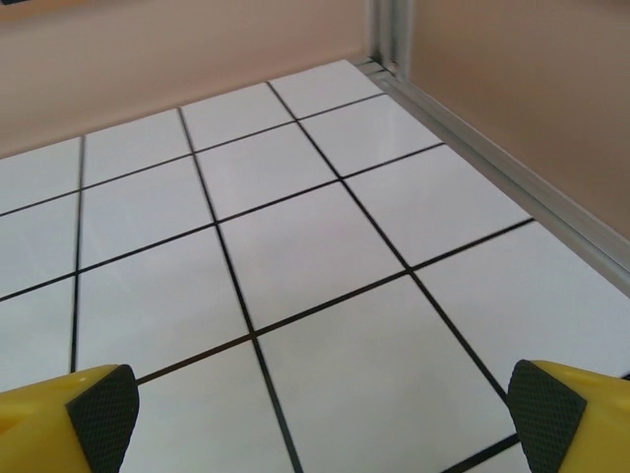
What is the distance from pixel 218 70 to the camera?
436 mm

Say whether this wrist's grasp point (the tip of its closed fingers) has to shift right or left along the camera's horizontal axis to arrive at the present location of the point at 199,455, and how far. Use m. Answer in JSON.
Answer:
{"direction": "left", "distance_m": 0.056}

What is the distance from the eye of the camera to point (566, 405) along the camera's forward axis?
0.07m

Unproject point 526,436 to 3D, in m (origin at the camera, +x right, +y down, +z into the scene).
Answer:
(0.047, 0.044, 0.086)

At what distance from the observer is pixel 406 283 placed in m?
0.23

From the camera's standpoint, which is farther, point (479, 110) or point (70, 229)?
point (479, 110)

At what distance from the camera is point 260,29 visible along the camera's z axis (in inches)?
16.79

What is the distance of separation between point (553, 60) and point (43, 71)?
45.4 centimetres

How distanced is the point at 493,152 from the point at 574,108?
0.207 feet

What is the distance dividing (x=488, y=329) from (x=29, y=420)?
20.0 cm

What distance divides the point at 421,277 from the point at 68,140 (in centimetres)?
39.7

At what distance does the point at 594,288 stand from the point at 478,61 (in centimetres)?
23.4

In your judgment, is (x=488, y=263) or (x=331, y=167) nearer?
(x=488, y=263)

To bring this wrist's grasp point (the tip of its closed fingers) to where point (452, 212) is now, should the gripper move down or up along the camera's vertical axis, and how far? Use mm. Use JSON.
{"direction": "up", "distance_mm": 54}

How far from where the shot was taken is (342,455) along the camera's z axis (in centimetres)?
17.3

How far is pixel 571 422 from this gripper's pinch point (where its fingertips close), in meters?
0.05

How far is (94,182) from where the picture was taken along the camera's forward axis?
338mm

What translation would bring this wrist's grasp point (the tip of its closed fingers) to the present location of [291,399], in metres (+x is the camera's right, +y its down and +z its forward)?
(-0.013, 0.044, 0.099)

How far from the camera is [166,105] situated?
1.432 ft

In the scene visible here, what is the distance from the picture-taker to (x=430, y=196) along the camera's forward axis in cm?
27.9

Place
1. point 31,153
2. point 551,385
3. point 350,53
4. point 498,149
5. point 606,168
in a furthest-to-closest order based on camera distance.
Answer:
point 350,53 > point 31,153 > point 498,149 > point 606,168 > point 551,385

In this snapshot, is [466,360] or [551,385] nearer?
[551,385]

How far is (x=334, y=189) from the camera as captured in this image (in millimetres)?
296

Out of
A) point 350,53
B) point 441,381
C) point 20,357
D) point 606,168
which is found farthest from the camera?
point 350,53

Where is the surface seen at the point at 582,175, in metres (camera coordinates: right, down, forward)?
(0.192, -0.046, 0.276)

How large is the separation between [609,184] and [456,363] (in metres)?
0.17

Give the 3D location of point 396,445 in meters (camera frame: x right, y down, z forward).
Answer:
(0.037, 0.092, 0.173)
